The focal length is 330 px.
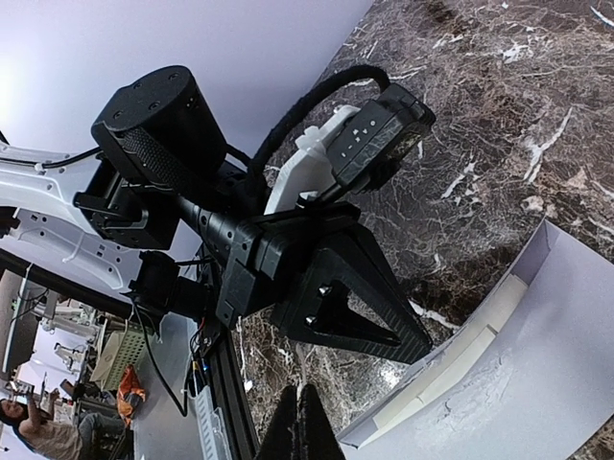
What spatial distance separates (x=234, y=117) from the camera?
0.60m

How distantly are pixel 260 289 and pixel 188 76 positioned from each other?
0.12m

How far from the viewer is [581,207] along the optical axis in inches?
5.84

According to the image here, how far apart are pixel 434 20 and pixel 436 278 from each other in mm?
343

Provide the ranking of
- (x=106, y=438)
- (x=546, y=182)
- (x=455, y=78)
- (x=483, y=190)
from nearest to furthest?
(x=546, y=182) < (x=483, y=190) < (x=455, y=78) < (x=106, y=438)

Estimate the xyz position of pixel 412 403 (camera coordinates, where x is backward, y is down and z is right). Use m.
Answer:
(-0.192, 0.117, 0.077)

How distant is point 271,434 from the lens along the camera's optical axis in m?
0.07

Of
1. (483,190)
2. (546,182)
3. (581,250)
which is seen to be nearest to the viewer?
(581,250)

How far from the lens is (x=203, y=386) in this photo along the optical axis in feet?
1.42

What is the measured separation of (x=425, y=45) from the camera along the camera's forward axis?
34.2 centimetres

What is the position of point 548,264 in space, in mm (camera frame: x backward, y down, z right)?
(-157, 20, 150)

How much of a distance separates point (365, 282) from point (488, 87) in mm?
224

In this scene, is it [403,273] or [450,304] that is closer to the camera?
[450,304]

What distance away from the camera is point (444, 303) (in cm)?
20.9

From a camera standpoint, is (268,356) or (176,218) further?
(268,356)

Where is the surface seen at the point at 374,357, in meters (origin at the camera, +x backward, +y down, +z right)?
(-0.237, 0.098, 0.059)

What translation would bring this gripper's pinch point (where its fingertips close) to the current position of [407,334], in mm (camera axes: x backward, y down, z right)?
(-59, 0, 54)

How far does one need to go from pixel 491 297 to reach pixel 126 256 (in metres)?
0.44

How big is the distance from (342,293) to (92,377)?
2.923 ft

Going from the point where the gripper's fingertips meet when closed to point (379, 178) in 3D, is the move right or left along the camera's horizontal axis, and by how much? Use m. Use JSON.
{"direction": "right", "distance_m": 0.040}

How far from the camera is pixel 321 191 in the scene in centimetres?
17.7

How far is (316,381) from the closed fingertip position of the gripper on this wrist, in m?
0.20

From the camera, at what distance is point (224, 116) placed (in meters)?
0.60

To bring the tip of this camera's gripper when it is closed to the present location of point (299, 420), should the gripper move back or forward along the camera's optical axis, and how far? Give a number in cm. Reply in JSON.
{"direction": "back", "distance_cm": 2.2}

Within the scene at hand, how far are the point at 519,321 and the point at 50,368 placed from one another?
4.03m

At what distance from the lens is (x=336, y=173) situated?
0.15m

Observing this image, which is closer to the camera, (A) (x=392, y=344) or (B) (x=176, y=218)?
(A) (x=392, y=344)
